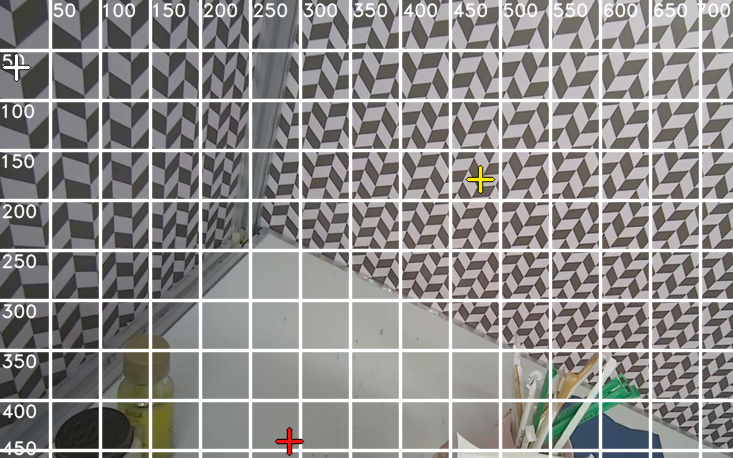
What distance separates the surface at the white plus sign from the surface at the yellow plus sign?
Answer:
I'd say 50.4 cm.
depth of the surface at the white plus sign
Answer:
It's roughly 35.1 cm from the lens.
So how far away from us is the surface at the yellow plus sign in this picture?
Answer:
63.3 cm, roughly.
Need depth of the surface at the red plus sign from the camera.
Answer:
It's 46.6 cm away.
